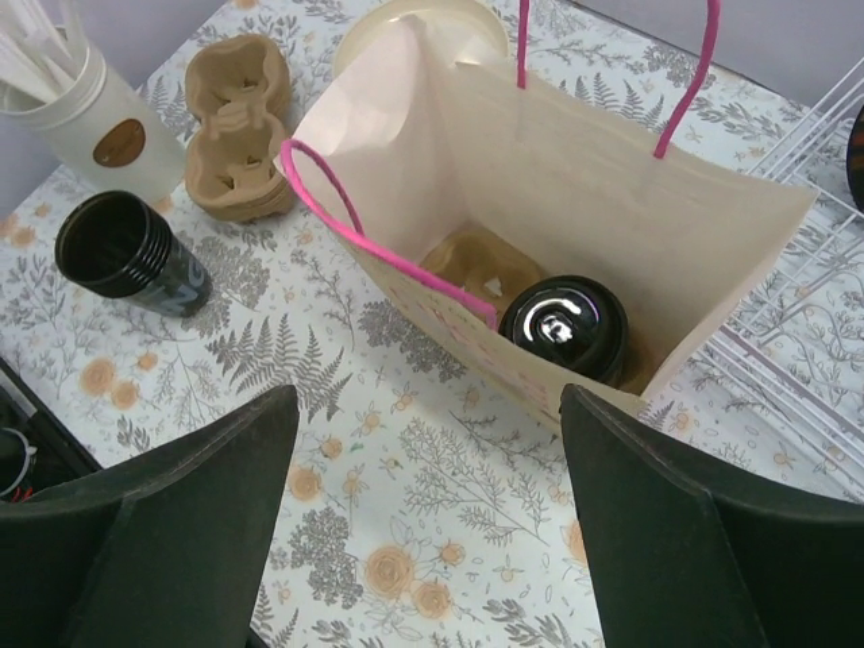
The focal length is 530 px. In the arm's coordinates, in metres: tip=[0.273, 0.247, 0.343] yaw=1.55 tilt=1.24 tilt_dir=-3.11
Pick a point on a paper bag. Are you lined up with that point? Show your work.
Paper bag: pixel (427, 145)
Going straight down, the gripper lands at: (491, 488)
Gap right in the picture ≈ -0.024 m
Gap up in the picture ≈ 0.196 m
Picture right, in the arm's axes = (cos(yaw), sin(yaw)) = (cos(1.55), sin(1.55)) = (0.021, 1.000)
Picture up, in the arm's axes = (-sin(yaw), cos(yaw)) = (-1.000, 0.021)
Move = gap right × picture right + gap up × picture up = -0.024 × (0.021, 1.000) + 0.196 × (-1.000, 0.021) = (-0.197, -0.020) m
Goal = tip + move = (0.273, 0.247) + (-0.197, -0.020) = (0.076, 0.227) m
Distance to move = √((-0.197)² + (-0.020)²) = 0.198 m
Lined up (within 0.02 m)? 0.198 ≥ 0.02, so no
